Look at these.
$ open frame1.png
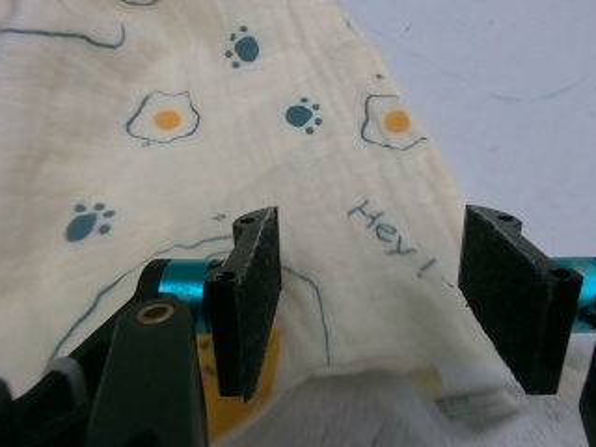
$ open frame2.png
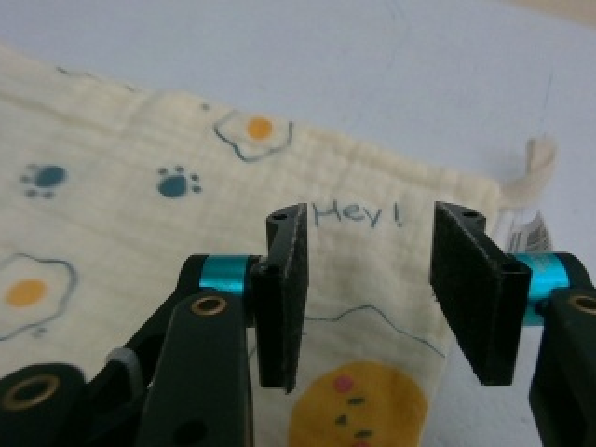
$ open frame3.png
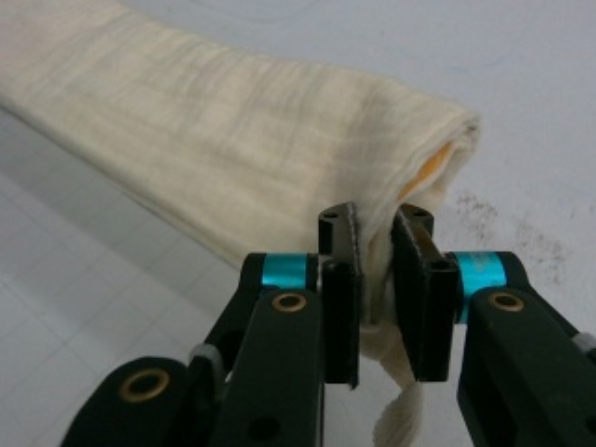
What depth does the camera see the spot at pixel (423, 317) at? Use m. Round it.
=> 0.08 m
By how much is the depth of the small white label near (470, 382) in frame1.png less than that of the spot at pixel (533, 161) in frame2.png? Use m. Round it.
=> 0.04 m
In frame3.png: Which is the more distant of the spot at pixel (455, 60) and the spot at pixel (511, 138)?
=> the spot at pixel (455, 60)
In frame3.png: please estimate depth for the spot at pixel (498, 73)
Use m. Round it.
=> 0.22 m
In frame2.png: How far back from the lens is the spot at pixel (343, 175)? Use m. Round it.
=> 0.15 m
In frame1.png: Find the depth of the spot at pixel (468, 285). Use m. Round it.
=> 0.09 m
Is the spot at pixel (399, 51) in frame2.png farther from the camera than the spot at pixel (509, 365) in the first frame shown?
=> yes
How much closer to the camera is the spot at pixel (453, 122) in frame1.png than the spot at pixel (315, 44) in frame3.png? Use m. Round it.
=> 0.09 m
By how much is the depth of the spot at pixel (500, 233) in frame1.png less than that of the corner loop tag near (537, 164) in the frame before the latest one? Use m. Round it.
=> 0.07 m
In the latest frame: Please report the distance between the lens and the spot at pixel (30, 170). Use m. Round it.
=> 0.20 m
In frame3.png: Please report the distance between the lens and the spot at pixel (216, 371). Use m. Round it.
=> 0.06 m
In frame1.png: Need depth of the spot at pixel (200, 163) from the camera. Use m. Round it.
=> 0.15 m
